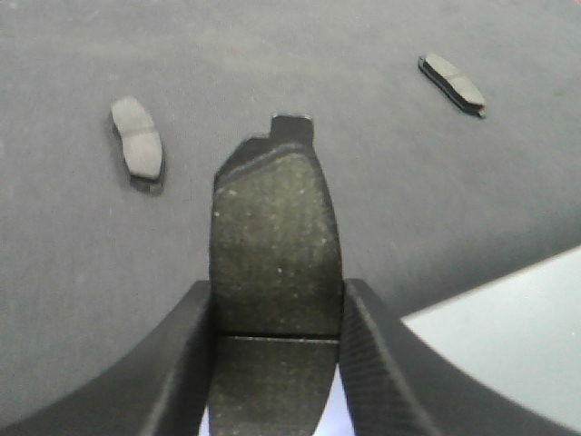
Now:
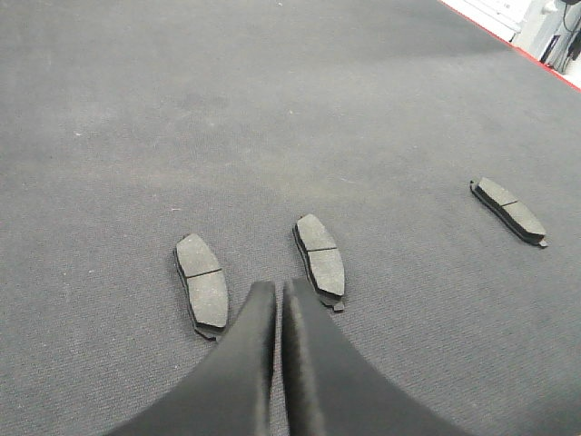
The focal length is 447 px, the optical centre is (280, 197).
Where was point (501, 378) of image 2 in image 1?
[422, 224]
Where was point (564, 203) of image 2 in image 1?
[510, 80]
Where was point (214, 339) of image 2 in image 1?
[148, 189]
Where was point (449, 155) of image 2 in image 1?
[402, 34]
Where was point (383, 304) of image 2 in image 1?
hidden
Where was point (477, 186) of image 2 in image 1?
[424, 62]
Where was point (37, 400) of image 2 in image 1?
out of view
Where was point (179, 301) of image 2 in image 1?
[114, 156]
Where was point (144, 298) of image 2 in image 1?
[80, 154]
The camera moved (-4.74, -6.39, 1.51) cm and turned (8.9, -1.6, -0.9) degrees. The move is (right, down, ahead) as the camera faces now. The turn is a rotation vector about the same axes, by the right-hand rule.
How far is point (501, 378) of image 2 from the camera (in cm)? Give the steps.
In image 1: (422, 224)
Lens distortion: small
Without the rotation = (422, 224) rotated by (-8.9, 1.6, 0.9) degrees = (438, 298)
Shift in y = 298 - 378 = -80 px
Pixels from centre = 298 - 197 = 101 px
Depth = (focal length · move down - pixels from centre · move ahead) / shift = (447 · (-6.39) - 101 · 1.51) / (-80) = (-2856.33 - 152.51) / (-80) = -3008.84 / (-80) = 37.6 cm
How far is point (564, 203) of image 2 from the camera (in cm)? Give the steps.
In image 1: (510, 80)
Lens distortion: small
Without the rotation = (510, 80) rotated by (-8.9, 1.6, 0.9) degrees = (521, 154)
Shift in y = 154 - 203 = -49 px
Pixels from centre = 154 - 197 = -43 px
Depth = (focal length · move down - pixels from centre · move ahead) / shift = (447 · (-6.39) - (-43) · 1.51) / (-49) = (-2856.33 - (-64.93)) / (-49) = -2791.4 / (-49) = 57.0 cm
